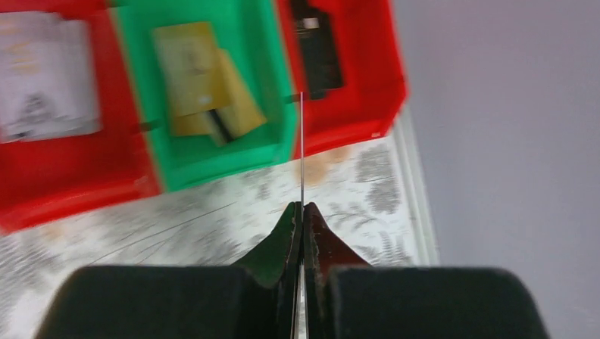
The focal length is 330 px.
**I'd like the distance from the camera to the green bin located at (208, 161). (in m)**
0.292 m

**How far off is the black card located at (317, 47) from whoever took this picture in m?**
0.363 m

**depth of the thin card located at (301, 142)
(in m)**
0.298 m

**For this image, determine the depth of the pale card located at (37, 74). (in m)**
0.265 m

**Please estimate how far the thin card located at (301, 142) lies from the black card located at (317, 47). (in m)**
0.131 m

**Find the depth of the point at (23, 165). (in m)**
0.275 m

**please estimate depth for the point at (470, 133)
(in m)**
0.371 m

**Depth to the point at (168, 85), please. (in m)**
0.311 m

